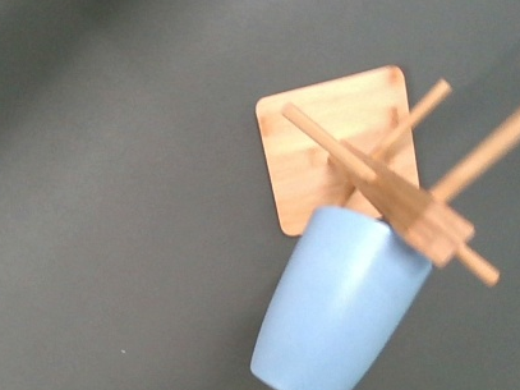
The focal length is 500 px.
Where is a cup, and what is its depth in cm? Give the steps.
Position in the image: (351, 278)
Edges: (281, 277), (387, 340)
Span in the image = sqrt((387 - 281)^2 + (340 - 277)^2) = 123 px
Actual span ≈ 7.1 cm
Depth = focal length * actual span / span in the image = 500 * 7.1 / 123 = 28.9 cm
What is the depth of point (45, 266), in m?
0.65
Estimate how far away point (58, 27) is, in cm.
56.5
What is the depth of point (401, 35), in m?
0.52
